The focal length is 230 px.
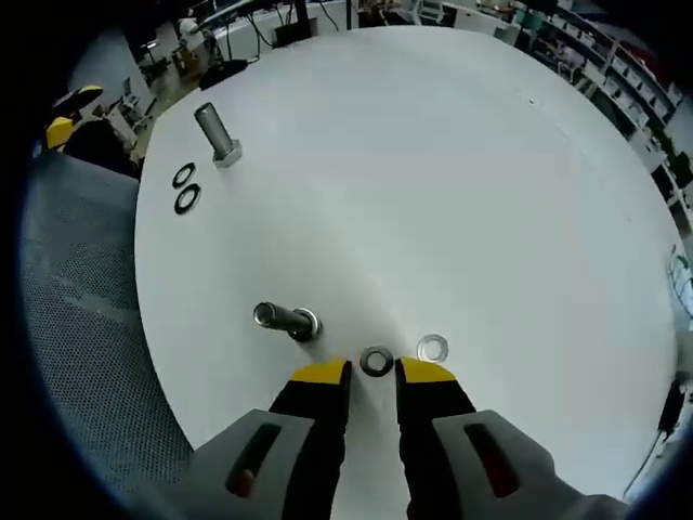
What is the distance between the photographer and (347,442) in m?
0.11

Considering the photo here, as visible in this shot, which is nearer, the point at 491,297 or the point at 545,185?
the point at 491,297

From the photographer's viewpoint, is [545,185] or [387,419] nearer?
[387,419]

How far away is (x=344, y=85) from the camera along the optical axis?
0.780 ft

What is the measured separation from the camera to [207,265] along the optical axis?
0.15m

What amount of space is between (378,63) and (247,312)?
39.2 cm

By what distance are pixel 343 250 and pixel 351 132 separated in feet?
0.41

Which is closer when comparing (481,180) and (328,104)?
(481,180)

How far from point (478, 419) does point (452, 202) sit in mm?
152

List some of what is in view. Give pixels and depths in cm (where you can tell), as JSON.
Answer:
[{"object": "white table", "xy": [455, 161], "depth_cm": 18.3}, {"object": "larger stud", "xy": [218, 133], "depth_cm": 15.5}, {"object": "small steel stud", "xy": [287, 320], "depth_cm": 9.1}, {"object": "grey mesh chair", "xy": [76, 325]}, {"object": "grey washer", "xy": [376, 362], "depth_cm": 12.8}]

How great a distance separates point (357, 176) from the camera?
17.6cm

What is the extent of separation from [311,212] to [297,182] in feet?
0.11

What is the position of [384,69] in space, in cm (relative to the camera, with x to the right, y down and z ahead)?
(3.4, -28.8, 25.8)

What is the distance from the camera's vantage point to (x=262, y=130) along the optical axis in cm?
20.6

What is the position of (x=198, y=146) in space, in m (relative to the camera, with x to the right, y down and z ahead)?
(-0.208, -0.143, 0.208)

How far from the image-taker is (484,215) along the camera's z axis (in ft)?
0.53

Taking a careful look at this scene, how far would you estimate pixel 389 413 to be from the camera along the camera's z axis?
116 mm

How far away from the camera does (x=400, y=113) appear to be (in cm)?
20.9
